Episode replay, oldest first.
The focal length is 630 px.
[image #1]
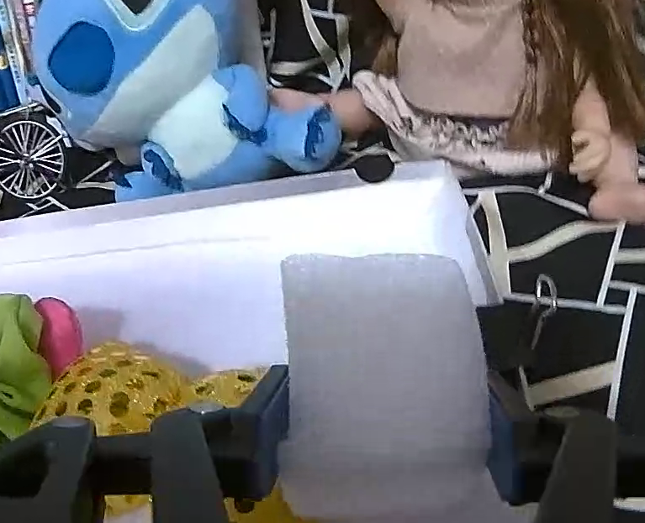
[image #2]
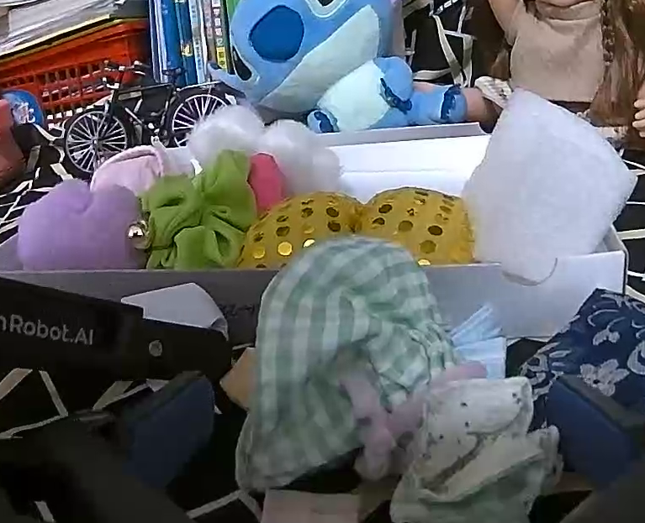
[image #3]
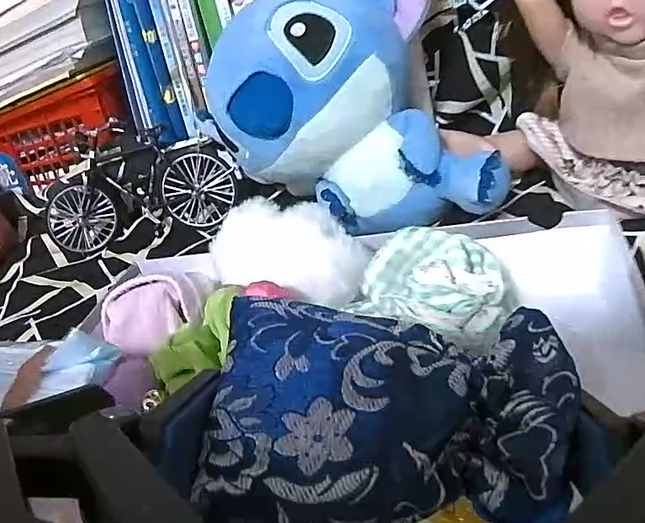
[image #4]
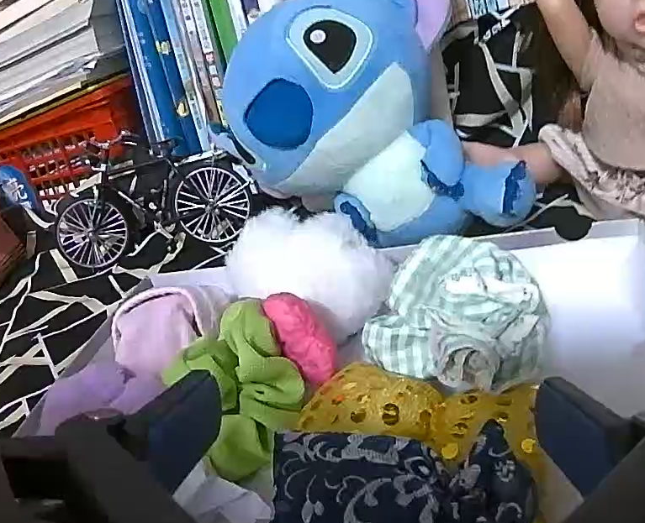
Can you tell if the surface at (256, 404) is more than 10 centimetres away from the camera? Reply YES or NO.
YES
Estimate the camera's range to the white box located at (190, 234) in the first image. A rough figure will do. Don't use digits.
thirty-three centimetres
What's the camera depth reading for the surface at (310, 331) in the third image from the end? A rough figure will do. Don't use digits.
sixteen centimetres
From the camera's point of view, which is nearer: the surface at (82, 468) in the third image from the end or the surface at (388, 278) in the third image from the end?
the surface at (82, 468) in the third image from the end
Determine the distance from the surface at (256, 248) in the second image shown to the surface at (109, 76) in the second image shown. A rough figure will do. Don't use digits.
forty-two centimetres
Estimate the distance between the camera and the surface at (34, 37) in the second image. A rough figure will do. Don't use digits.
fifty-nine centimetres
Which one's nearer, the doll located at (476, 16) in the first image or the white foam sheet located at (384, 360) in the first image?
the white foam sheet
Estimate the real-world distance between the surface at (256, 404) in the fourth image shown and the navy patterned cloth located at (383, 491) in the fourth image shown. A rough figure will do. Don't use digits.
ten centimetres
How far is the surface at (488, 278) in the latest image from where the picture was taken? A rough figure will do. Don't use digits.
twenty-four centimetres
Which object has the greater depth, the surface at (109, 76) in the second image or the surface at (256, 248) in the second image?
the surface at (109, 76) in the second image
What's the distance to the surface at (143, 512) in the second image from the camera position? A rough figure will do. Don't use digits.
seven centimetres
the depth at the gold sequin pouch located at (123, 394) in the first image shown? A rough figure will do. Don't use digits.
twenty-one centimetres
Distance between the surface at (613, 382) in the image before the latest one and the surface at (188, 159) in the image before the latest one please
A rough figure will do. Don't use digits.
forty centimetres
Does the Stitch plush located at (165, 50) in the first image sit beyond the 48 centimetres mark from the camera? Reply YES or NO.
NO
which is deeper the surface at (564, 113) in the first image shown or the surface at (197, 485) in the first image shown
the surface at (564, 113) in the first image shown
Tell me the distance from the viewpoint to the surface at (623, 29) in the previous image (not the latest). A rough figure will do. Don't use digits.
thirty centimetres
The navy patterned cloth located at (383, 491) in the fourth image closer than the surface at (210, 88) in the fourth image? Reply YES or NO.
YES
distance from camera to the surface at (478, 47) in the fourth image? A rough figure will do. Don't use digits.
forty-two centimetres
